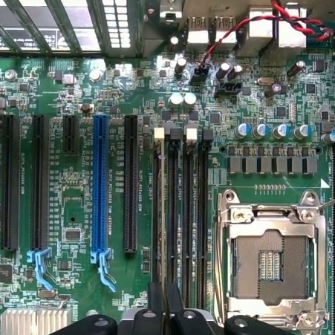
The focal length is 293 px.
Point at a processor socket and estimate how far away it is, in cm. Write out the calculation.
Location: (270, 259)
Opposite edges: (216, 265), (325, 265)
Span in the image = 325 - 216 = 109 px
Real span ≈ 7.6 cm
Distance = focal length · real span / span in the image = 293 · 7.6 / 109 = 20.4 cm
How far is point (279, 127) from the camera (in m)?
0.195
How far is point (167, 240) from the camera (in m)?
0.199
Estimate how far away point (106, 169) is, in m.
0.198
